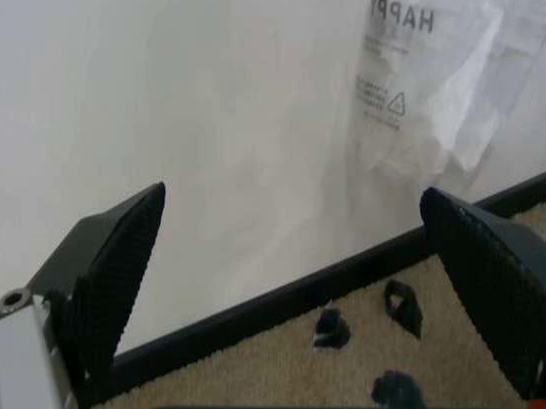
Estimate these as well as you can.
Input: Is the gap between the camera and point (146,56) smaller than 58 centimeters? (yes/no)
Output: Yes
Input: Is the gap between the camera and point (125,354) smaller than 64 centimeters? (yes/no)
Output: Yes
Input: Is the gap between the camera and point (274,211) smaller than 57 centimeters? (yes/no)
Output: Yes
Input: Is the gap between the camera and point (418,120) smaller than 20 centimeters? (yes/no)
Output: No
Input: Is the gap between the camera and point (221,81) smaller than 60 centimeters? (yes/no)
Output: Yes
